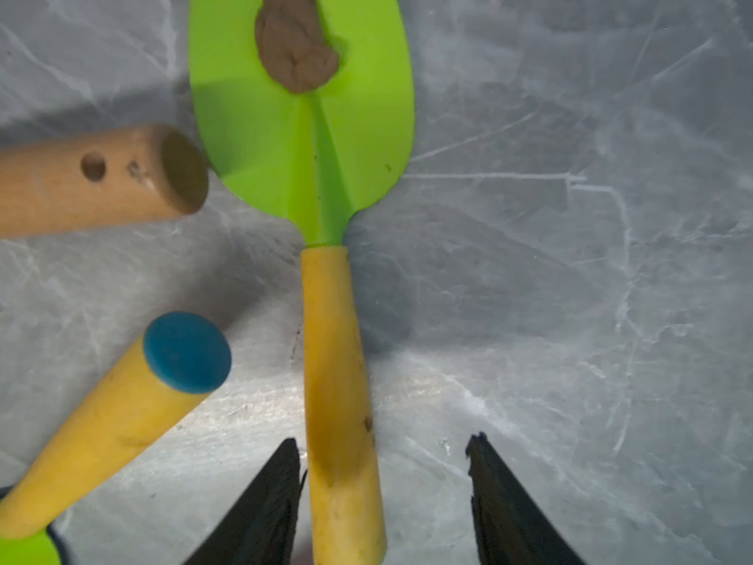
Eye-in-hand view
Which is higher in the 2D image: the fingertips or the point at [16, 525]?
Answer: the fingertips
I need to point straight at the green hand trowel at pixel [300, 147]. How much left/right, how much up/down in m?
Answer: left by 0.031; up by 0.076
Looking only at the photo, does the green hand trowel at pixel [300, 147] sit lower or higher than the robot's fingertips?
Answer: higher
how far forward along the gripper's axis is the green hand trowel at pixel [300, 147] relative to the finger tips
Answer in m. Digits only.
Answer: 0.054
